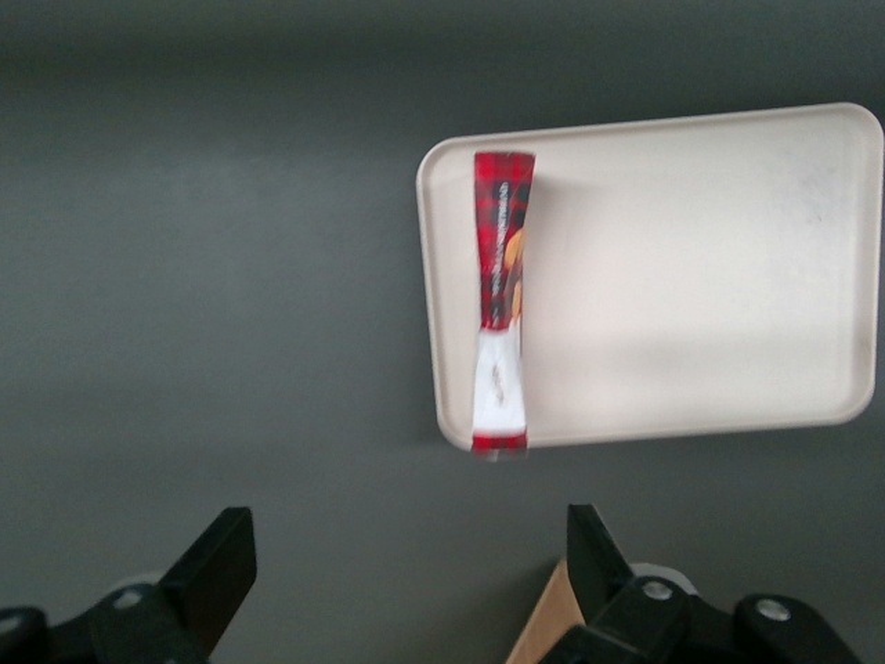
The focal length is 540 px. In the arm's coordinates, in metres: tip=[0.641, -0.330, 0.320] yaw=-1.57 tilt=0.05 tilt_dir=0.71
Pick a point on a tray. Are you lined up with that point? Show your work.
Tray: at (701, 263)
Going straight down, the gripper lands at: (442, 353)
Gap right in the picture ≈ 0.220 m
Gap up in the picture ≈ 0.077 m
Picture right, in the arm's axes = (cos(yaw), sin(yaw)) = (cos(-1.57), sin(-1.57)) = (0.001, -1.000)
Picture up, in the arm's axes = (-sin(yaw), cos(yaw)) = (1.000, 0.001)
Move = gap right · picture right + gap up · picture up = 0.220 · (0.001, -1.000) + 0.077 · (1.000, 0.001) = (0.077, -0.220) m
Goal = tip + move = (0.641, -0.330) + (0.077, -0.220) = (0.718, -0.550) m
Length of the move = √(0.077² + (-0.220)²) = 0.233 m
Lined up (within 0.02 m)? 0.233 ≥ 0.02, so no
